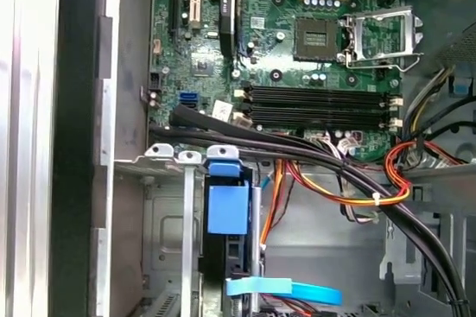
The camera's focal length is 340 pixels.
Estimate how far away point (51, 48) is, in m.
0.334
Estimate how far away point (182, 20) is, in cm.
31.8
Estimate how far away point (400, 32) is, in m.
0.335
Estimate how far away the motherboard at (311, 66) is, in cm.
33.2
